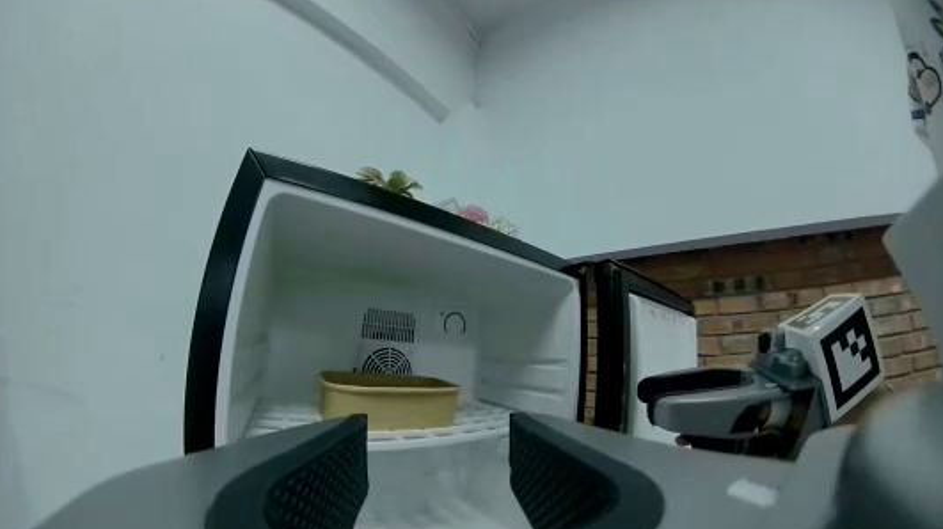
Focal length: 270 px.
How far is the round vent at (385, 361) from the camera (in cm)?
40.8
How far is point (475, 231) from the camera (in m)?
0.262
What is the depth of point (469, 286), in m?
0.388
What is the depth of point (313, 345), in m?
0.352
